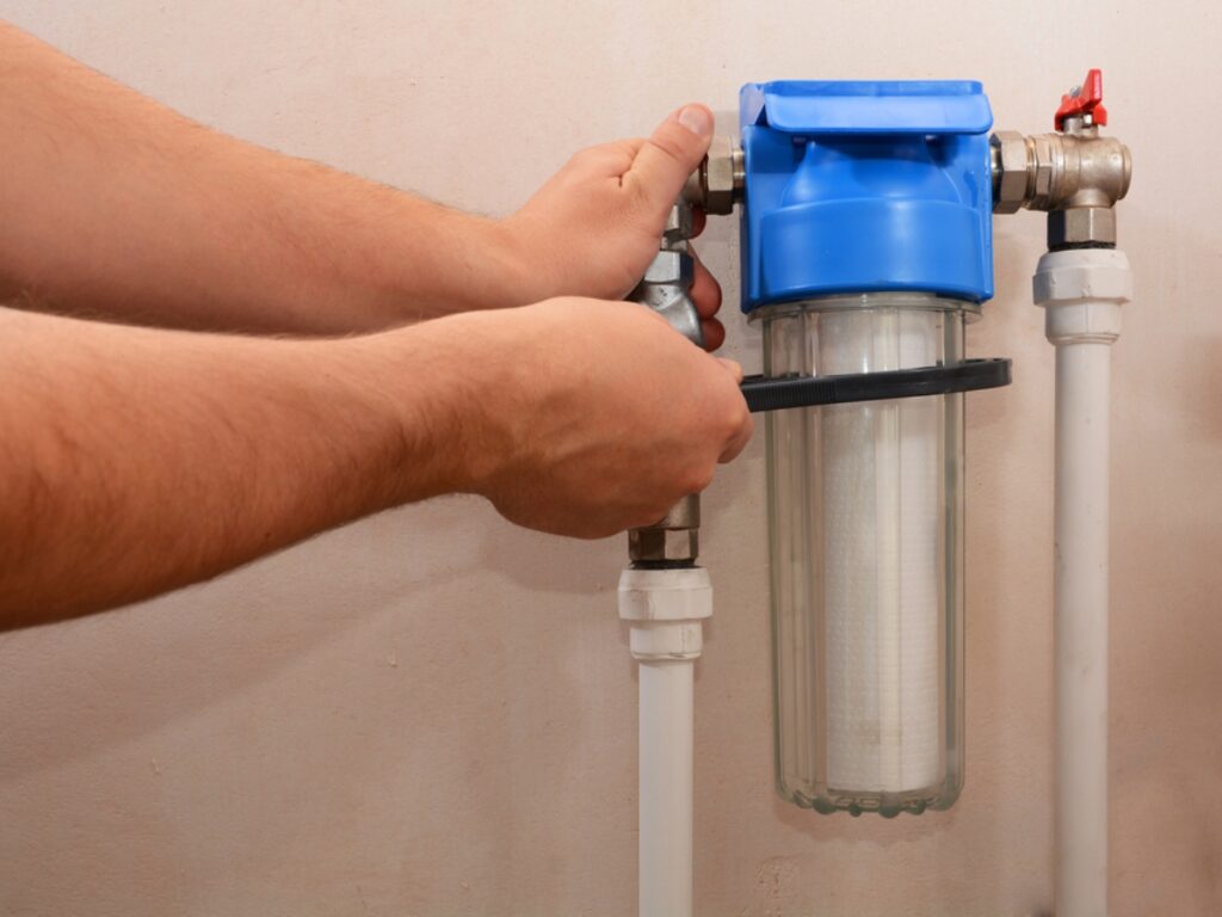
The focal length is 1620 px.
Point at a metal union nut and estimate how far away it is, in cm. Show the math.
Pixel: (1010, 171)
Endpoints: (1008, 211), (1010, 131)
Size in pixels = √((1010 − 1008)² + (211 − 131)²) = 80 px
Actual size ≈ 3.6 cm
Distance = focal length × actual size / size in pixels = 1620 × 3.6 / 80 = 72.9 cm
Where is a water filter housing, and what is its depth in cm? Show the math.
Pixel: (875, 461)
Endpoints: (863, 82), (869, 810)
Size in pixels = √((869 − 863)² + (810 − 82)²) = 728 px
Actual size ≈ 31.9 cm
Distance = focal length × actual size / size in pixels = 1620 × 31.9 / 728 = 71.0 cm
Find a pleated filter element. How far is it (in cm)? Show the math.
Pixel: (882, 565)
Endpoints: (878, 315), (882, 788)
Size in pixels = √((882 − 878)² + (788 − 315)²) = 473 px
Actual size ≈ 20.8 cm
Distance = focal length × actual size / size in pixels = 1620 × 20.8 / 473 = 71.2 cm
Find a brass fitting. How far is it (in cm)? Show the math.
Pixel: (1066, 171)
Endpoints: (1056, 248), (1090, 71)
Size in pixels = √((1090 − 1056)² + (248 − 71)²) = 180 px
Actual size ≈ 8.2 cm
Distance = focal length × actual size / size in pixels = 1620 × 8.2 / 180 = 73.8 cm
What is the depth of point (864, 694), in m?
0.711
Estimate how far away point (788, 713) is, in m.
0.763
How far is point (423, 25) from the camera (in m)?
0.816
